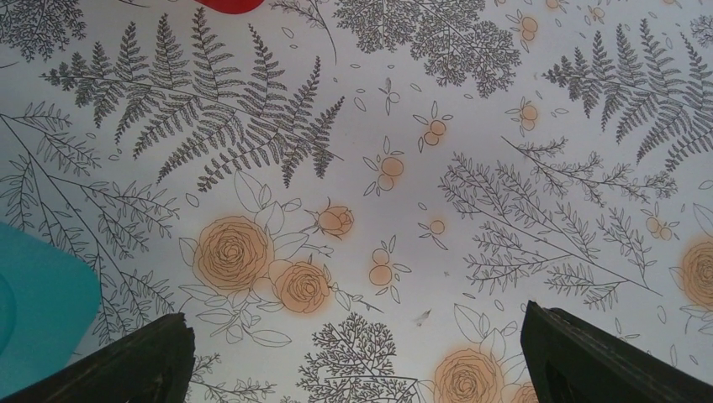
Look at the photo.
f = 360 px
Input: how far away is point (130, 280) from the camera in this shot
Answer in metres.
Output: 0.182 metres
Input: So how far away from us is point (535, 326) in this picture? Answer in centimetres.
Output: 9.7 centimetres
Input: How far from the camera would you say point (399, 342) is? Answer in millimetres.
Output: 196 millimetres
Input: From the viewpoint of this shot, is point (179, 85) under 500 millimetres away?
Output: Yep
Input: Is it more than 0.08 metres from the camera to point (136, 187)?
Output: Yep
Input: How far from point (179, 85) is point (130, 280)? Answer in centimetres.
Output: 10.7 centimetres
